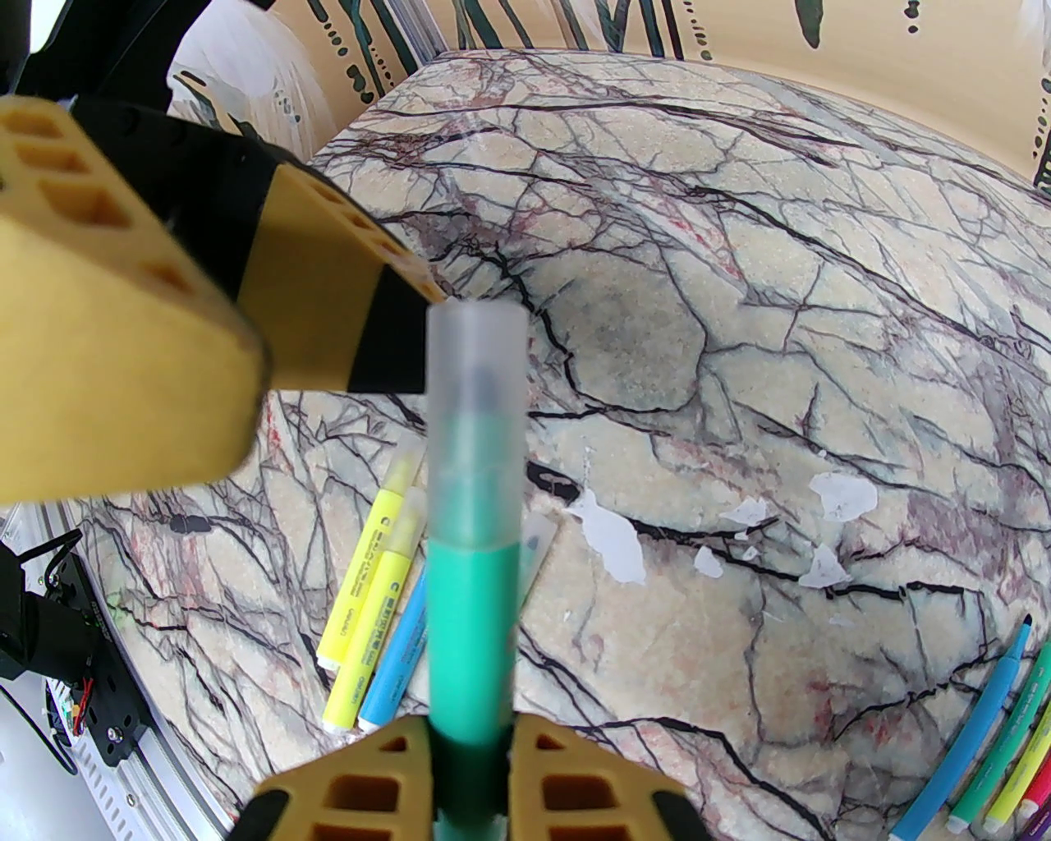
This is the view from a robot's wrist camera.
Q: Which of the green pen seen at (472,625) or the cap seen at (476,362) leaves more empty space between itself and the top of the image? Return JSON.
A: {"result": "the green pen"}
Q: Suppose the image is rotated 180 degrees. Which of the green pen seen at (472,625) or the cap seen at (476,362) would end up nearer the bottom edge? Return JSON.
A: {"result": "the cap"}
